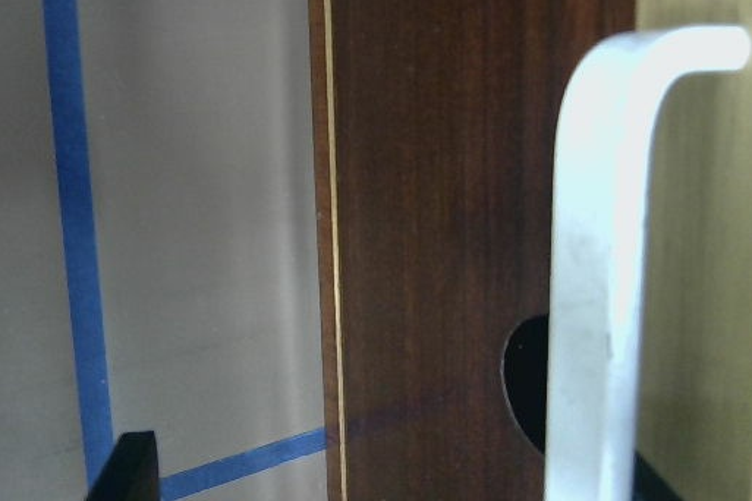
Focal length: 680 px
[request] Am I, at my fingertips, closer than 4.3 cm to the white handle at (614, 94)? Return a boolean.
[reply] false
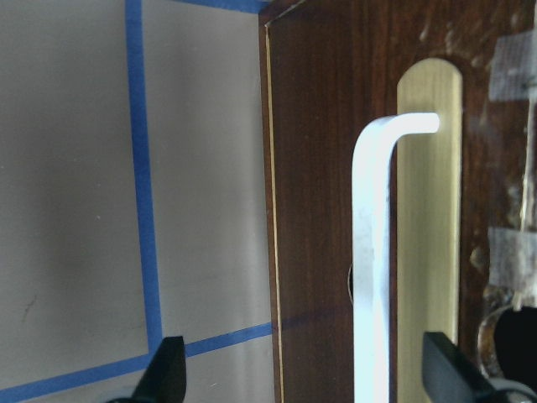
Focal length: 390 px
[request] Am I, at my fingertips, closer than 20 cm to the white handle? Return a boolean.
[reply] true
